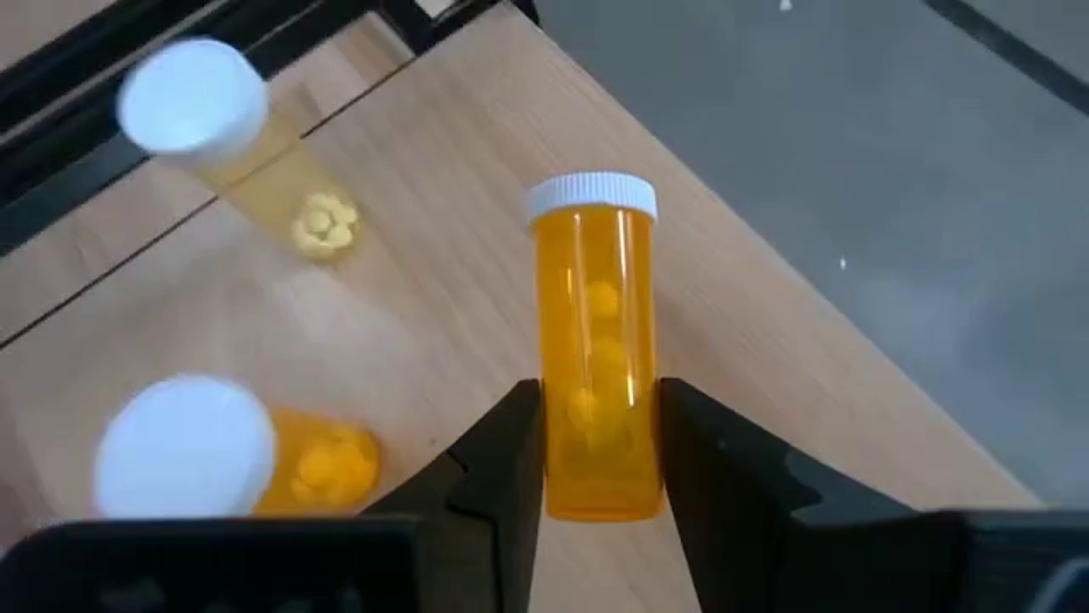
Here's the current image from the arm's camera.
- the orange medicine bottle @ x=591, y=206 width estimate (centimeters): 2.1
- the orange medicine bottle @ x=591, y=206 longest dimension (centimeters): 6.2
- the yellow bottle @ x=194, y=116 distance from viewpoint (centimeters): 10.6
